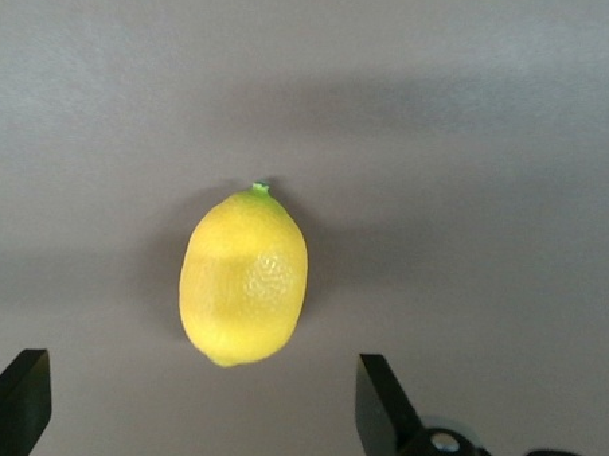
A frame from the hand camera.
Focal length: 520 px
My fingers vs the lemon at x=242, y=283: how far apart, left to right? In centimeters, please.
right: 1.3
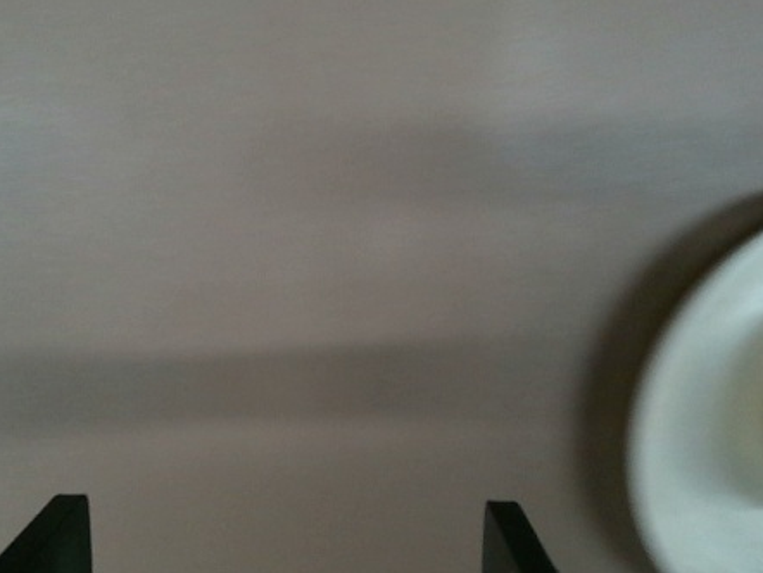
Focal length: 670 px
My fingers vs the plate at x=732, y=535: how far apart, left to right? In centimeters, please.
right: 18.2
